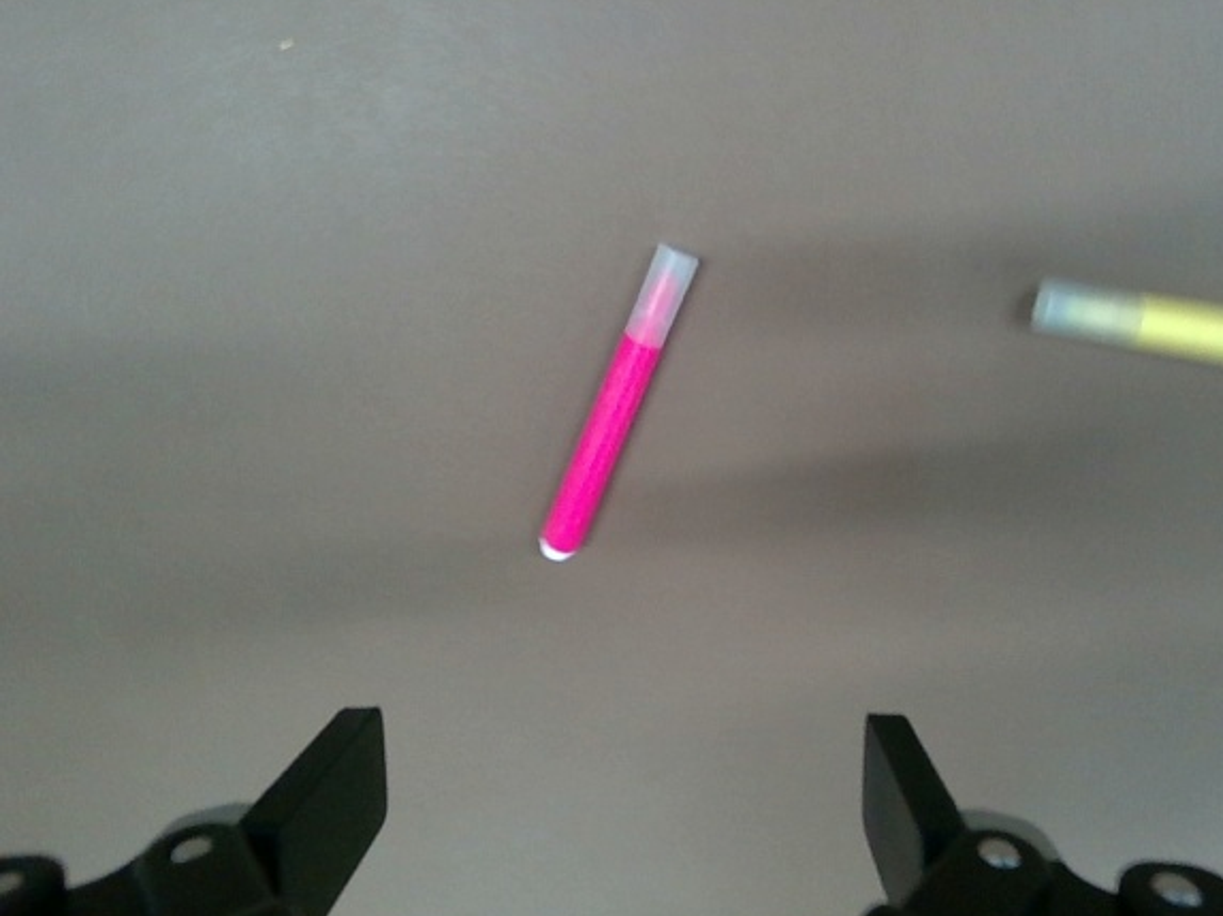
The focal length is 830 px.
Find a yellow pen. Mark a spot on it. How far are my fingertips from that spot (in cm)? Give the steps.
Where the fingertips would meet: at (633, 733), depth ≈ 16.4 cm
Yellow pen: at (1217, 334), depth ≈ 30.5 cm
Forward = object depth - fingertip depth = 30.5 - 16.4 = 14.1 cm
Right of the fingertips ≈ 20.8 cm
Down from the fingertips ≈ -9.6 cm
Total distance = √(forward² + right² + down²) = √(14.1² + 20.8² + (-9.6)²) = 26.9 cm
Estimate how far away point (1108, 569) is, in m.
0.34
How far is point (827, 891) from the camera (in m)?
0.40
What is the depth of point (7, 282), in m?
0.31
